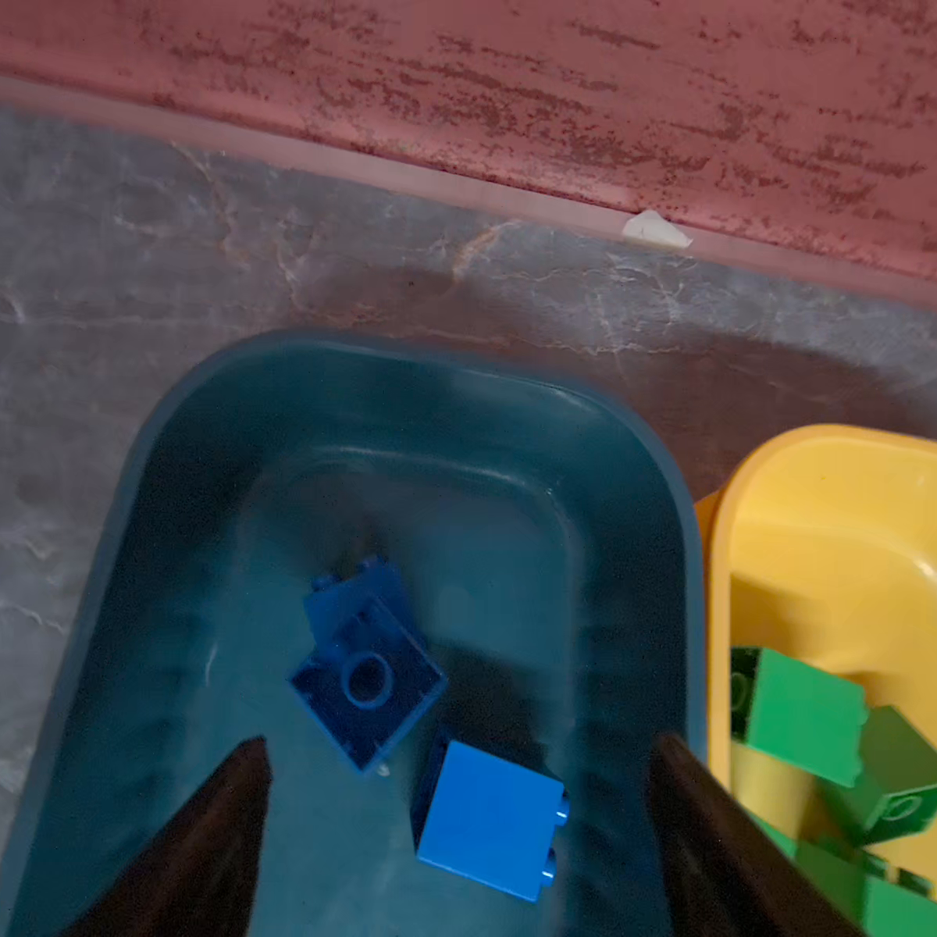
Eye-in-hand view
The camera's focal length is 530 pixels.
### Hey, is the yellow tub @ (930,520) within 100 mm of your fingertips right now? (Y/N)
N.

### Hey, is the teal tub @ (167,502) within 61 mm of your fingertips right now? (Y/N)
N.

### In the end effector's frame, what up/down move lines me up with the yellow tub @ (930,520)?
Down: 25 mm.

